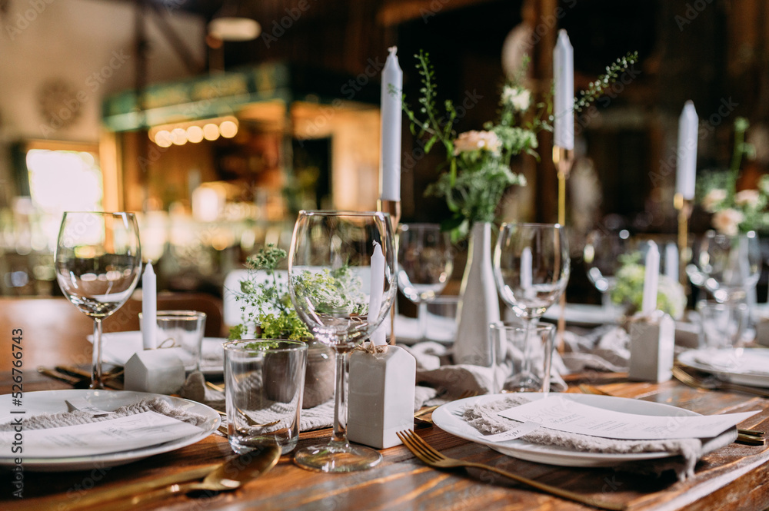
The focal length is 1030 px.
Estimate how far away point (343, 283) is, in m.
0.825
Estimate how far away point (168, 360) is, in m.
1.023
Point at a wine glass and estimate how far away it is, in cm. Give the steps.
Pixel: (341, 307)
Opposite edges: (337, 471), (344, 213)
Span in pixels = √((344 − 337)² + (471 − 213)²) = 258 px
True span ≈ 20.9 cm
Distance from the camera = focal length × true span / span in pixels = 1030 × 20.9 / 258 = 83.4 cm
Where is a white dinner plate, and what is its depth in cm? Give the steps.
Pixel: (554, 453)
Opposite edges: (432, 419), (697, 414)
Span in pixels = √((697 − 432)² + (419 − 414)²) = 265 px
True span ≈ 21.9 cm
Distance from the camera = focal length × true span / span in pixels = 1030 × 21.9 / 265 = 85.1 cm
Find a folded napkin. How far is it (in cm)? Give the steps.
Pixel: (596, 443)
Opposite edges: (462, 416), (732, 441)
Span in pixels = √((732 − 462)² + (441 − 416)²) = 271 px
True span ≈ 21.7 cm
Distance from the camera = focal length × true span / span in pixels = 1030 × 21.7 / 271 = 82.5 cm
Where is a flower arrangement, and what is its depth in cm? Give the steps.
Pixel: (487, 145)
Opposite edges: (427, 189), (637, 55)
Span in pixels = √((637 − 427)² + (189 − 55)²) = 249 px
True span ≈ 29.4 cm
Distance from the camera = focal length × true span / span in pixels = 1030 × 29.4 / 249 = 121.6 cm
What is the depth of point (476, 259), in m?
1.205
